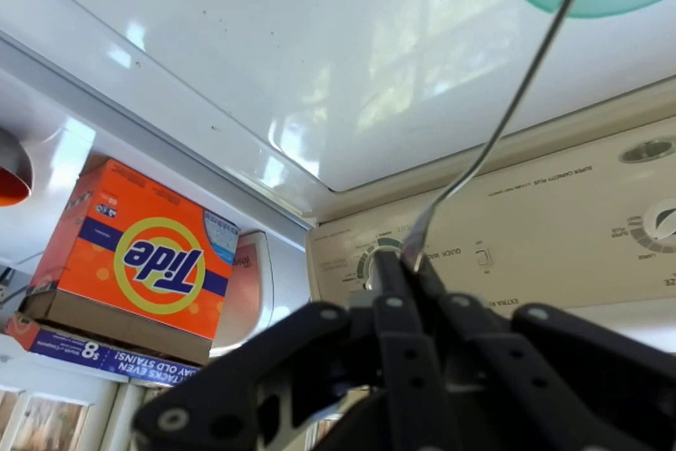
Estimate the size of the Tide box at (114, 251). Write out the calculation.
True size ≈ 24.1 cm
Edge pixels: (52, 233), (226, 284)
Size in the image = √((226 - 52)² + (284 - 233)²) = 181 px
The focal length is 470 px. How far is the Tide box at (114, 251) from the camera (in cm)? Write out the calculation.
Distance = focal length × true size / size in the image = 470 × 24.1 / 181 = 62.6 cm
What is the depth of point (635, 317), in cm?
41.1
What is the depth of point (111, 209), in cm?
59.4
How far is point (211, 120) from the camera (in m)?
0.50
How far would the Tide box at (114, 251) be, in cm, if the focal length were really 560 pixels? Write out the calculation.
Distance = focal length × true size / size in the image = 560 × 24.1 / 181 = 74.6 cm
